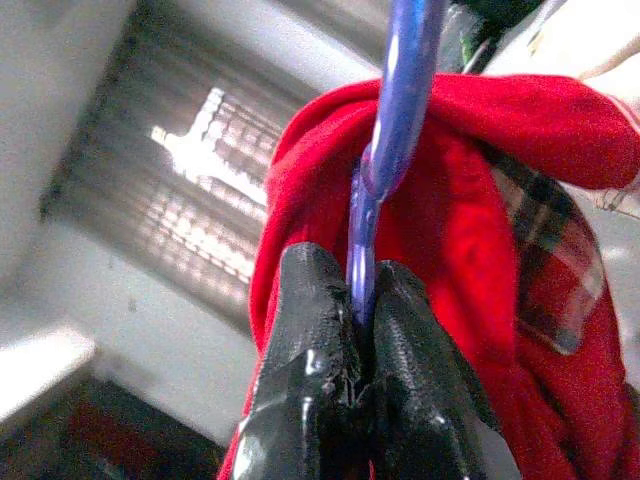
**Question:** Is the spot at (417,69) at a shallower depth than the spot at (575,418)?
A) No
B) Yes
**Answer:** B

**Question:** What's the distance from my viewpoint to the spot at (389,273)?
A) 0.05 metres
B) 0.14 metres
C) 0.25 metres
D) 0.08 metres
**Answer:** D

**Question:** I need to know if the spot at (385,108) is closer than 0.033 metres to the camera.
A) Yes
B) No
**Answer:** B

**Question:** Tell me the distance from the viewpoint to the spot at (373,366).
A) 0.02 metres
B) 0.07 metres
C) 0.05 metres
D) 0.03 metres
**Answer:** B

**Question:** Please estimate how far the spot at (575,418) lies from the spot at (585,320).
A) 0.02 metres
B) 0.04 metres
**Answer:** B

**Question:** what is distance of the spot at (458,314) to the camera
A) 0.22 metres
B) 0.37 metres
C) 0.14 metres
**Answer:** C

